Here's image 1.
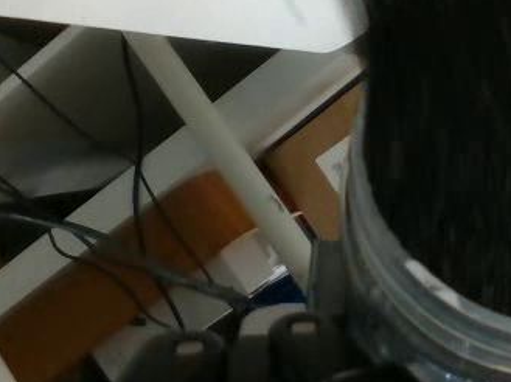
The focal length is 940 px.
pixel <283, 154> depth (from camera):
129.5 centimetres
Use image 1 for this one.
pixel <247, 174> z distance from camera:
107.3 centimetres
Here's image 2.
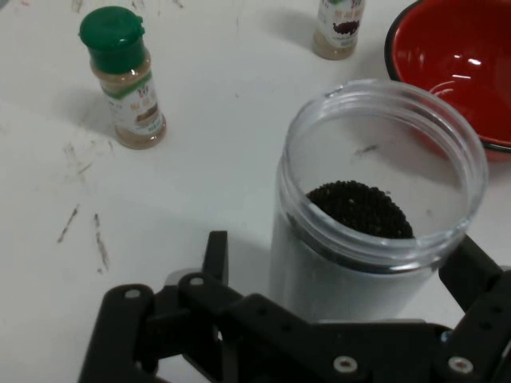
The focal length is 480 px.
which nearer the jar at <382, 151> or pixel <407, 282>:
pixel <407, 282>
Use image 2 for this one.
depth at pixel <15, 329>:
29.6 centimetres
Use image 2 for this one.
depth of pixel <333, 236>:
14.1 centimetres
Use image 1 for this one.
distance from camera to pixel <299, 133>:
128.1 centimetres
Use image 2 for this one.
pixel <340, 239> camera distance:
14.0 centimetres
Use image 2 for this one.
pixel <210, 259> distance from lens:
16.1 centimetres
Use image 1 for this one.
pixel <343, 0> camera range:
59.4 centimetres
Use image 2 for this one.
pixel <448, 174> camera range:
16.7 centimetres
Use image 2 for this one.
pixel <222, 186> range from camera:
34.9 centimetres
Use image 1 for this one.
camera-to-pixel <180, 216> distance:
117.1 centimetres
